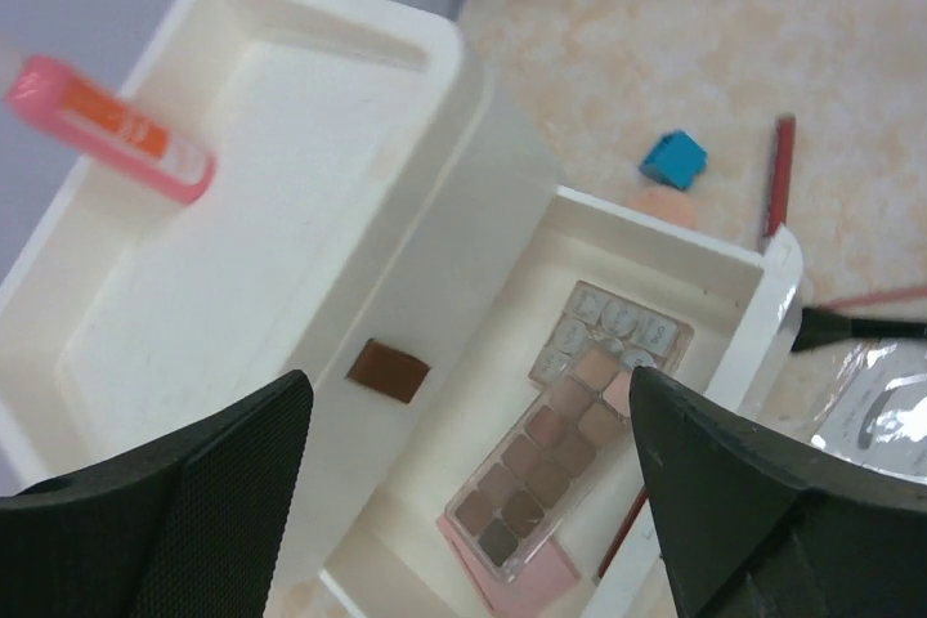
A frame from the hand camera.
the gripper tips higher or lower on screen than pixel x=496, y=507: higher
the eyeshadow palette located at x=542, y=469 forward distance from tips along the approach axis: 4 centimeters
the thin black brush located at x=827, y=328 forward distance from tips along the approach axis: 12 centimeters
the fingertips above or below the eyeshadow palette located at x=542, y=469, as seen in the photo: above
